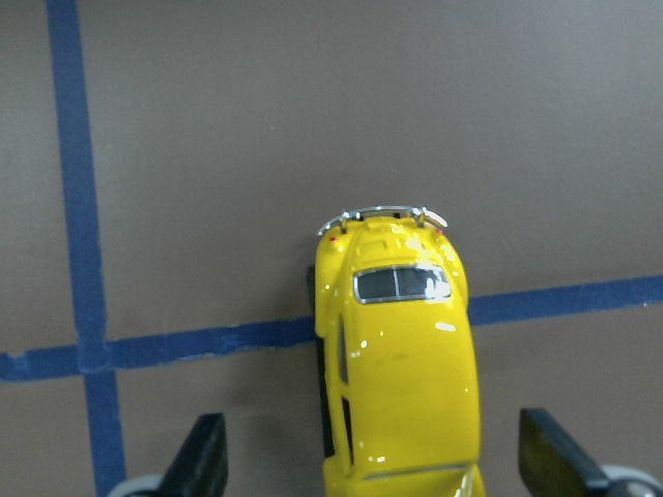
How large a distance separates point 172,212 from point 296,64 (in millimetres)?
66

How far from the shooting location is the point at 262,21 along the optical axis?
0.543 ft

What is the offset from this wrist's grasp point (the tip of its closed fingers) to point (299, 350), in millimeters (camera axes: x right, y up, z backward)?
(-23, 25, -1)

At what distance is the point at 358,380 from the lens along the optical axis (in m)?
0.125

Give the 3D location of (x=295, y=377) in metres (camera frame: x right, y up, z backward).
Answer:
(-0.014, -0.044, -0.160)

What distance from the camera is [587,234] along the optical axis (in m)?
0.171

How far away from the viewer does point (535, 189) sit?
6.71 inches

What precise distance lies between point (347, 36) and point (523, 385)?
0.136 metres

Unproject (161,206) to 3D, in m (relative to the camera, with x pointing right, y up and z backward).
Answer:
(-0.059, 0.013, -0.159)

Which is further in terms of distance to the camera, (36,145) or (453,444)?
(36,145)

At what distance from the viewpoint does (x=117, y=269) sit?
0.157 metres

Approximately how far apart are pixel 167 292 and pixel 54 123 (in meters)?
0.067

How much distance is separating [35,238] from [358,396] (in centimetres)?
11.6

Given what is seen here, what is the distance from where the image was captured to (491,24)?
0.172 metres

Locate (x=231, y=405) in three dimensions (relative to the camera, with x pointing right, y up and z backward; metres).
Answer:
(-0.035, -0.053, -0.158)

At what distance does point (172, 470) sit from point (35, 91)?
129mm

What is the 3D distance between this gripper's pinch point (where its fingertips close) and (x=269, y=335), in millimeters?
45

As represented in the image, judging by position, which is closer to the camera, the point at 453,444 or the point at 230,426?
the point at 453,444

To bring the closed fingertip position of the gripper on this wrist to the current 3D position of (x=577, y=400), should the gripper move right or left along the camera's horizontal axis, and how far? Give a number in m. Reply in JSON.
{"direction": "right", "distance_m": 0.073}

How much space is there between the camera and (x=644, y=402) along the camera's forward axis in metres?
0.169

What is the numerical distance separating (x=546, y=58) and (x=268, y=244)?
0.396 feet

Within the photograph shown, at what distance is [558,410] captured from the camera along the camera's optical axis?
16.7cm

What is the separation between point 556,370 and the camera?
0.167 metres
